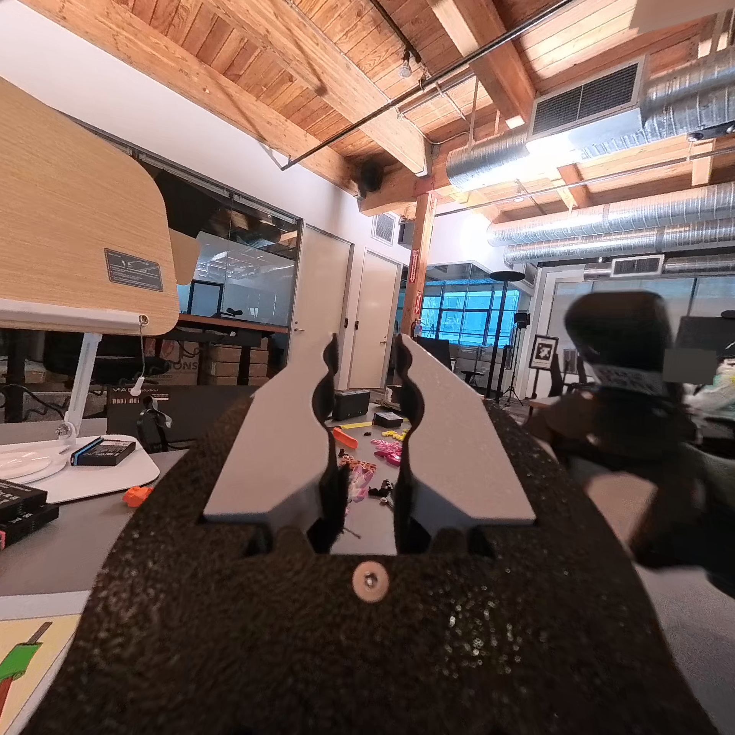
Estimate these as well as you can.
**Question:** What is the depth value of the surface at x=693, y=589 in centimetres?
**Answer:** roughly 27 cm

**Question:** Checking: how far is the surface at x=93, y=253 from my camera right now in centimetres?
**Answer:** roughly 34 cm

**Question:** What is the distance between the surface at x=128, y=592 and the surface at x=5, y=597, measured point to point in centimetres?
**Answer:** roughly 23 cm

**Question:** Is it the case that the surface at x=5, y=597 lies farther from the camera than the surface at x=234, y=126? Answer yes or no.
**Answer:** no

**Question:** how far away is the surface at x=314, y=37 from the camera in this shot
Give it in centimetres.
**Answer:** roughly 262 cm

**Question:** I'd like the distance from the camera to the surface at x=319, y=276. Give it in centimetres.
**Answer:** roughly 469 cm

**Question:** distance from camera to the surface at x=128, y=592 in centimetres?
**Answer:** roughly 5 cm

